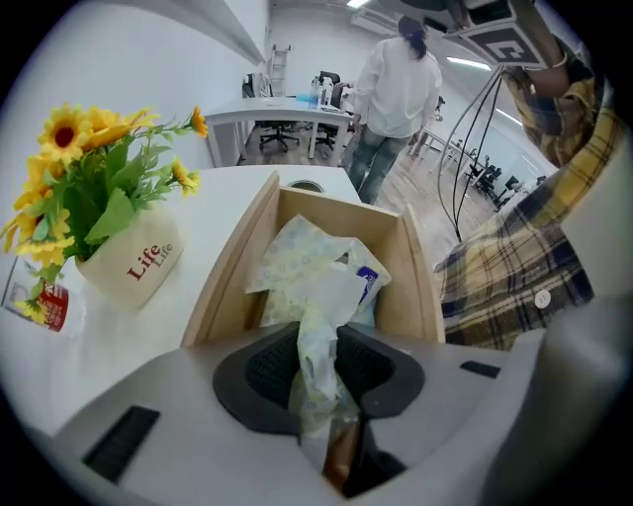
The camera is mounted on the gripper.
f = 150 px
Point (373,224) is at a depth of 13.5 cm.
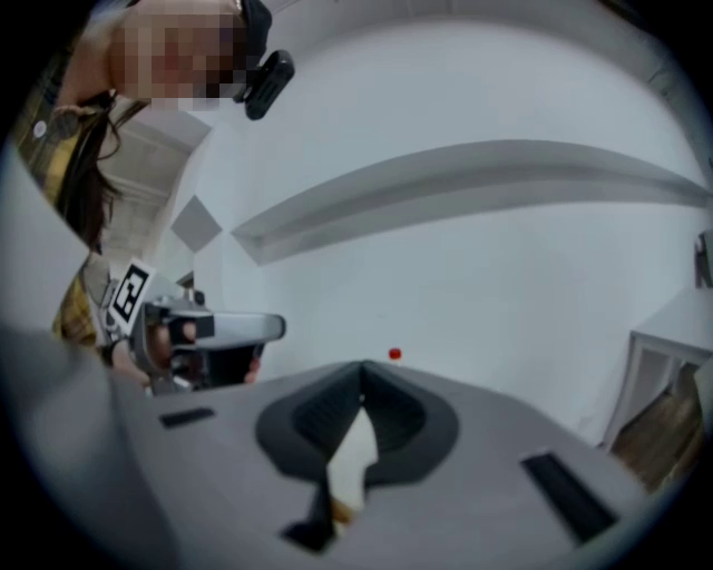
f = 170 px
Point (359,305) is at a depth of 58.5 cm.
